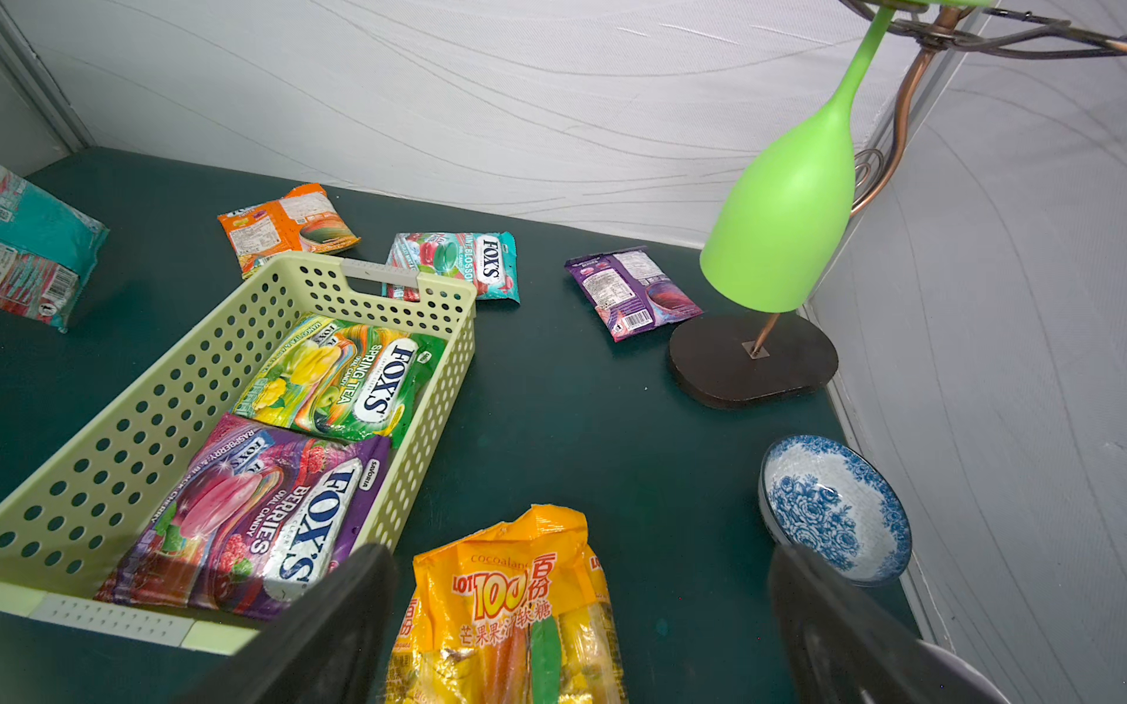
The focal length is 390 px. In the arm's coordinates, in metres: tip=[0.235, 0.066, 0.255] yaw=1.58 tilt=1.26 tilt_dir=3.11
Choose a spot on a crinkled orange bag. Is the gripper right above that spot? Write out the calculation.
Crinkled orange bag: pixel (506, 634)
Spot straight below the gripper: (536, 690)
Offset right in the image ≈ -0.021 m
Offset up in the image ≈ 0.024 m
Image right, in the arm's axes = (cos(yaw), sin(yaw)) = (cos(1.58), sin(1.58)) = (-0.009, 1.000)
Image up, in the arm's axes = (-sin(yaw), cos(yaw)) = (-1.000, -0.009)
Move = offset right × image right + offset up × image up = -0.021 × (-0.009, 1.000) + 0.024 × (-1.000, -0.009) = (-0.024, -0.021) m
Goal = tip + move = (0.235, 0.066) + (-0.024, -0.021) = (0.211, 0.045) m
Length of the move = √((-0.024)² + (-0.021)²) = 0.032 m
Lined up (within 0.02 m)? 0.032 ≥ 0.02, so no
